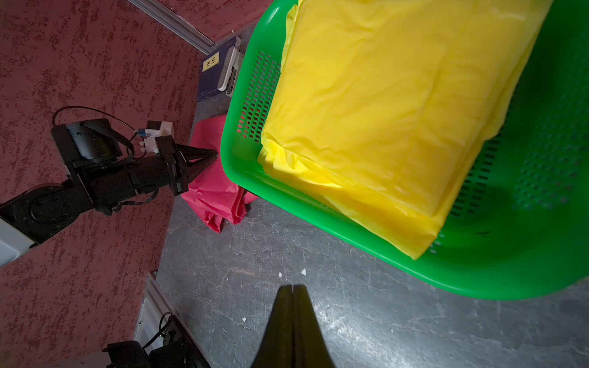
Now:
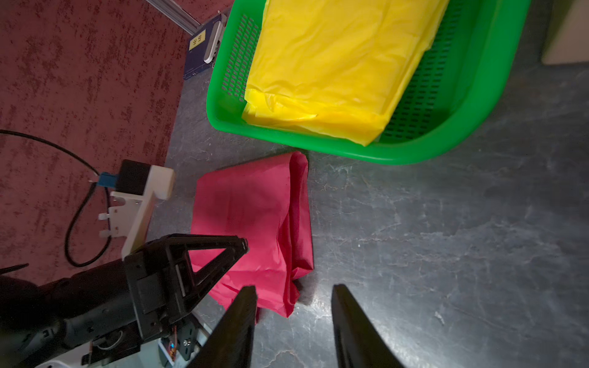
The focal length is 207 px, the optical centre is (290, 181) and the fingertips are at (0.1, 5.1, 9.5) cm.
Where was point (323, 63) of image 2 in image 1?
[355, 129]
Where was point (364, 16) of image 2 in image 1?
[408, 80]
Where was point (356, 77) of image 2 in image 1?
[397, 158]
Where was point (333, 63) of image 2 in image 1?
[367, 130]
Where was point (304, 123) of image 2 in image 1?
[331, 194]
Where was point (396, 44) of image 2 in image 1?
[453, 126]
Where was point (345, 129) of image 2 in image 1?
[385, 223]
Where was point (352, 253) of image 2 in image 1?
[384, 338]
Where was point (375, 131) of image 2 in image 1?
[425, 236]
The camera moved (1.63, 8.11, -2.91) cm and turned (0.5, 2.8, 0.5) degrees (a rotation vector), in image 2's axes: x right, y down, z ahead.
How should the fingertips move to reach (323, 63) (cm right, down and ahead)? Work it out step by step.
In image 1: (355, 129)
Lens distortion: small, but non-square pixels can throw off triangulation
Estimated depth ≈ 24.5 cm
Right of the camera ≈ 3.9 cm
Down from the camera ≈ -13.0 cm
Offset = (right, down, depth) - fingertips = (3.9, -13.0, 24.5) - (0.1, 5.1, 9.5) = (3.8, -18.1, 15.0) cm
Would closing now pinch that exact spot? no
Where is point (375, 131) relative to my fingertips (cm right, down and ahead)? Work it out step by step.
In image 1: (425, 236)
Lens distortion: small
Without the rotation = (425, 236) rotated by (-0.5, -2.8, -0.5) degrees = (412, 235)
Parallax in y = 235 - 131 = 104 px
Pixels from centre = 235 - 181 = 54 px
Depth = (focal length · move down - pixels from centre · move ahead) / parallax = (207 · 8.11 - 54 · (-2.91)) / 104 = (1678.77 - (-157.14)) / 104 = 1835.91 / 104 = 17.7 cm
Right of the camera ≈ 7.3 cm
Down from the camera ≈ -4.0 cm
Offset = (right, down, depth) - fingertips = (7.3, -4.0, 17.7) - (0.1, 5.1, 9.5) = (7.2, -9.1, 8.2) cm
Would closing now pinch that exact spot? no
